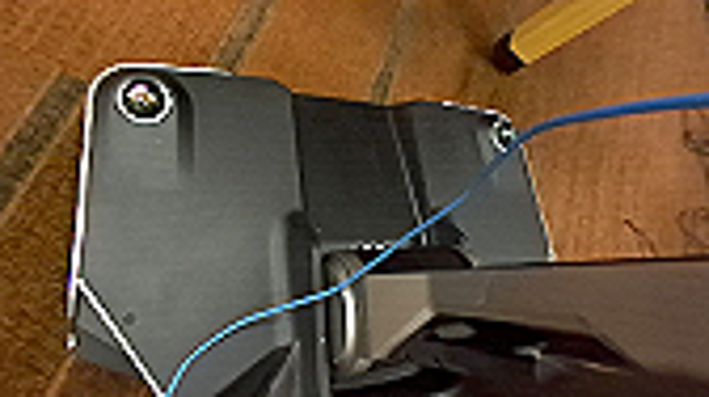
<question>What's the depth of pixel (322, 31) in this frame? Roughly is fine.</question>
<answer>Pixel (322, 31) is at a depth of 89 centimeters.</answer>
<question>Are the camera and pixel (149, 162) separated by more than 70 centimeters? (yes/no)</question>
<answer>No.</answer>
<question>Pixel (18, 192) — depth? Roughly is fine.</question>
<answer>Looking through the camera, pixel (18, 192) is about 60 centimeters away.</answer>
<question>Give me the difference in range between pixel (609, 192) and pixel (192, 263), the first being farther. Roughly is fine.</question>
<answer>The extra depth of pixel (609, 192) over pixel (192, 263) is 89 centimeters.</answer>
